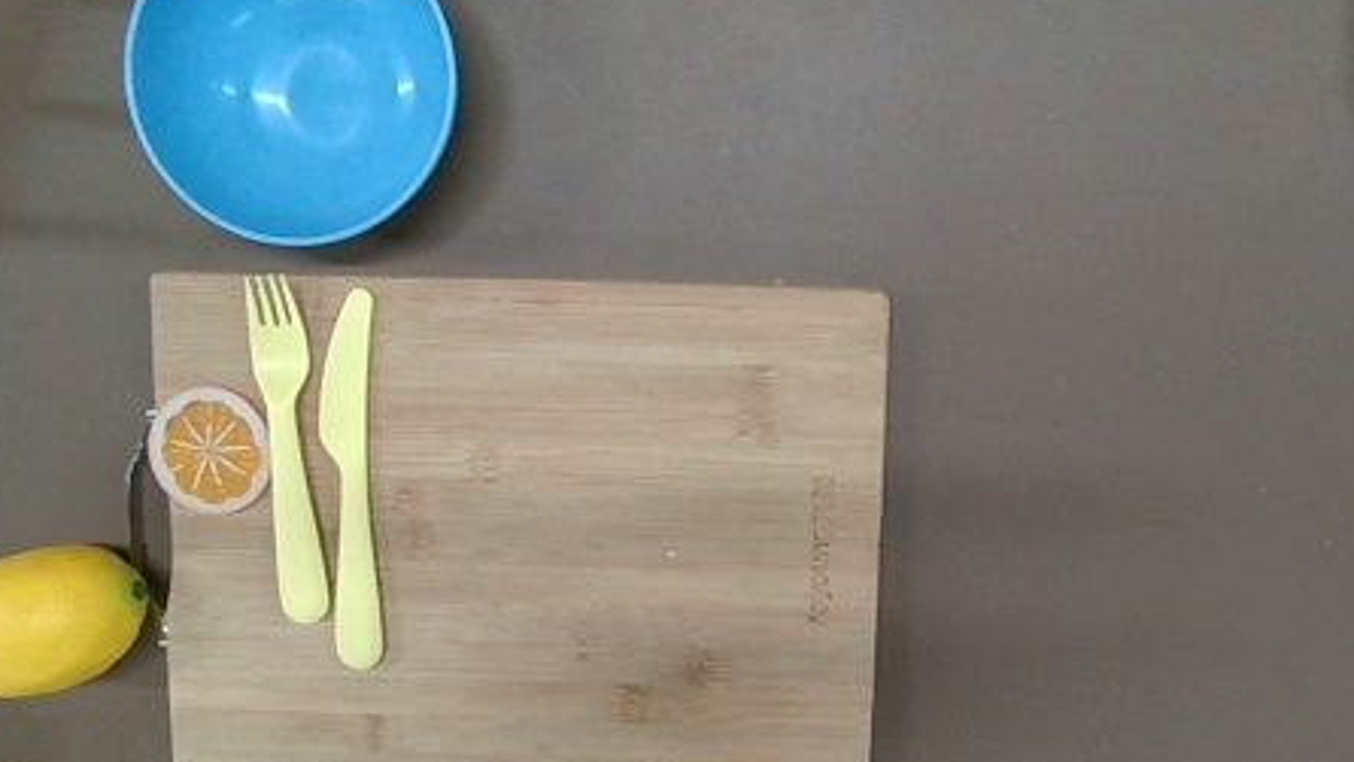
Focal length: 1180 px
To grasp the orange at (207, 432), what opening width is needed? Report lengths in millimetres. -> About 52 millimetres.
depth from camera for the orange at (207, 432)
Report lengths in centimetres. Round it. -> The camera is 53 centimetres from the orange at (207, 432).
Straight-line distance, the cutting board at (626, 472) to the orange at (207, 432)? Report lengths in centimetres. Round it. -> They're about 19 centimetres apart.
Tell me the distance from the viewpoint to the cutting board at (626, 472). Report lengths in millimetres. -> Looks like 529 millimetres.
